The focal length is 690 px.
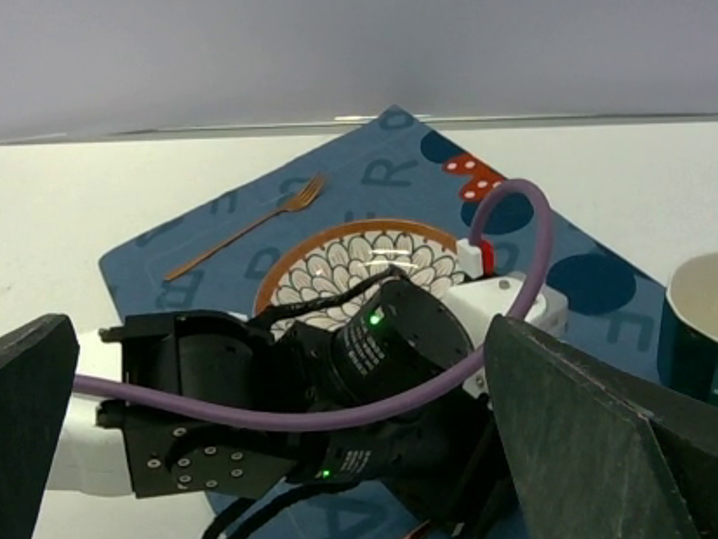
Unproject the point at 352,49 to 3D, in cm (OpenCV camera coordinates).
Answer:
(-0.9, -26.3, 81.1)

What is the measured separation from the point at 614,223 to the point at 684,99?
22.3cm

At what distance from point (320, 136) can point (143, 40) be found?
0.864 feet

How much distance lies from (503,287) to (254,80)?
0.578m

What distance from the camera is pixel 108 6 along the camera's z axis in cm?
81.7

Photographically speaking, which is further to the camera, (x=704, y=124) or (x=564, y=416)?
(x=704, y=124)

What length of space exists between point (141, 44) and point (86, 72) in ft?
0.348

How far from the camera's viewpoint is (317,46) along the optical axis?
816 mm

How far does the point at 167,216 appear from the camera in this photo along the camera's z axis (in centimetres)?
78.8

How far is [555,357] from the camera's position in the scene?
4.58 inches

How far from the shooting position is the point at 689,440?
0.271 ft

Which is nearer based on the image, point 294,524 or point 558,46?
point 294,524

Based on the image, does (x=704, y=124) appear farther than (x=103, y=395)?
Yes

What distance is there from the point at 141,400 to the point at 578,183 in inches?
21.85

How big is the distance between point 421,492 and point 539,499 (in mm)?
307

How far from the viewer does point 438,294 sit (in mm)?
629

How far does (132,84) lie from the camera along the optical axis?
0.899 m

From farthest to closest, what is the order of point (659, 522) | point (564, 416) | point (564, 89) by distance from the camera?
point (564, 89)
point (564, 416)
point (659, 522)

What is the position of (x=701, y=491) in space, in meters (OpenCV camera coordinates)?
(0.035, 0.023, 0.076)

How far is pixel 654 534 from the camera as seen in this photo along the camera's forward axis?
8.6 centimetres

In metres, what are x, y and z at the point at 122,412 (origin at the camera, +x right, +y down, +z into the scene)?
(-0.102, 0.062, 0.289)

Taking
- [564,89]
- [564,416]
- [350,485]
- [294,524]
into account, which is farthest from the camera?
[564,89]

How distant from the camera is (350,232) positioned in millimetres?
675
